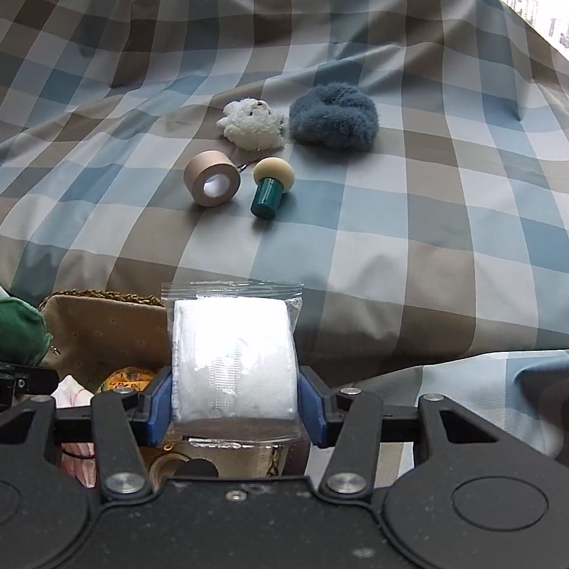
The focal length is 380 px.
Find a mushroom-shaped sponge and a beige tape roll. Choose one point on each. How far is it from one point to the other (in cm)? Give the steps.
Mushroom-shaped sponge: pixel (274, 176), depth: about 32.3 cm
Beige tape roll: pixel (209, 176), depth: about 32.0 cm
Offset in the image plane: about 5.7 cm
Depth offset = 32.3 - 32.0 = 0.3 cm
Total distance = sqrt(offset in the image plane^2 + depth offset^2) = sqrt(5.7^2 + 0.3^2) = 5.7 cm
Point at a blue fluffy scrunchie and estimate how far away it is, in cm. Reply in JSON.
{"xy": [333, 114], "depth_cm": 34.4}
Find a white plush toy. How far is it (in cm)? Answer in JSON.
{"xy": [252, 125], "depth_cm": 36.6}
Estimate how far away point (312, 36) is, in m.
0.484
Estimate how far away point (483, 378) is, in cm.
19.5
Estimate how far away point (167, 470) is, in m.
0.287
